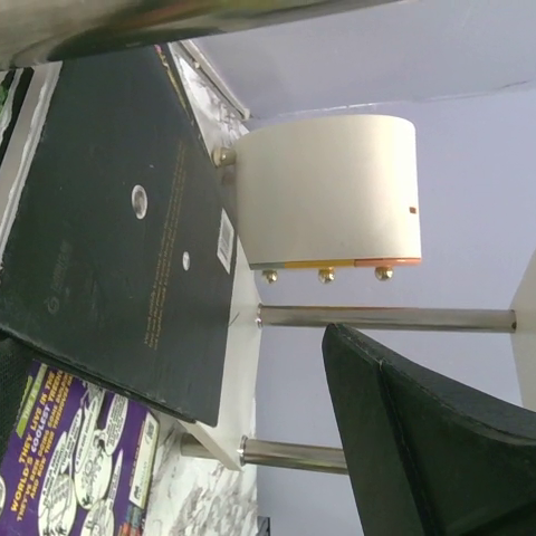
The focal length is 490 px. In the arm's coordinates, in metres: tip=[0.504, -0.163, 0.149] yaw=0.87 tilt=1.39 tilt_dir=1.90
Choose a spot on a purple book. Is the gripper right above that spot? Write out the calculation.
Purple book: at (72, 488)
Spot straight below the gripper: (83, 334)
Gap right in the image ≈ 0.115 m (measured parallel to the ground, though from here the point appears left of the landing spot)
Gap up in the image ≈ -0.088 m
Image right, in the arm's axes = (cos(yaw), sin(yaw)) = (cos(0.87), sin(0.87)) = (0.645, 0.764)
Image up, in the arm's axes = (-sin(yaw), cos(yaw)) = (-0.764, 0.645)
Move = gap right × image right + gap up × image up = 0.115 × (0.645, 0.764) + (-0.088) × (-0.764, 0.645) = (0.141, 0.031) m
Target = tip + move = (0.504, -0.163) + (0.141, 0.031) = (0.645, -0.132) m
Distance to move = √(0.141² + 0.031²) = 0.144 m
Lined up (within 0.02 m)? 0.144 ≥ 0.02, so no
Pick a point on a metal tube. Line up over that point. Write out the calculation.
Metal tube: at (403, 318)
Spot straight below the gripper: (83, 334)
Gap right in the image ≈ 0.434 m
Gap up in the image ≈ 0.019 m
Image right, in the arm's axes = (cos(yaw), sin(yaw)) = (cos(0.87), sin(0.87)) = (0.645, 0.764)
Image up, in the arm's axes = (-sin(yaw), cos(yaw)) = (-0.764, 0.645)
Move = gap right × image right + gap up × image up = 0.434 × (0.645, 0.764) + 0.019 × (-0.764, 0.645) = (0.265, 0.344) m
Target = tip + move = (0.504, -0.163) + (0.265, 0.344) = (0.769, 0.181) m
Distance to move = √(0.265² + 0.344²) = 0.434 m
Already lined up (within 0.02 m)? 0.434 ≥ 0.02, so no
